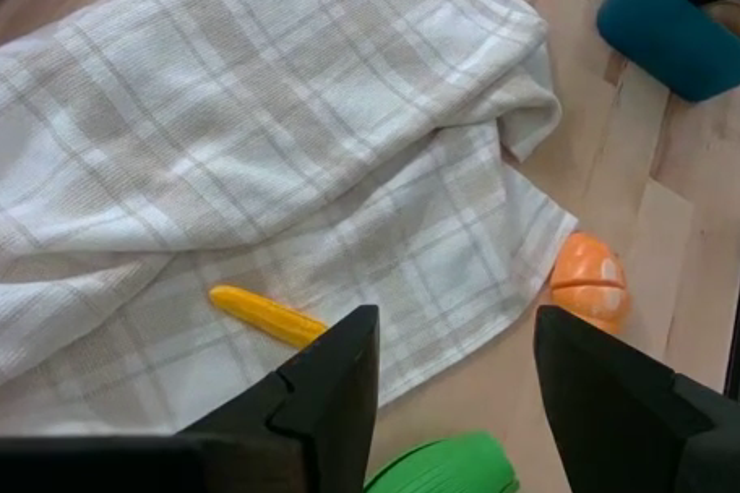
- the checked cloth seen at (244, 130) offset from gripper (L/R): Left by 10.1 centimetres
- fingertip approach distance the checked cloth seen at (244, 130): 17.7 centimetres
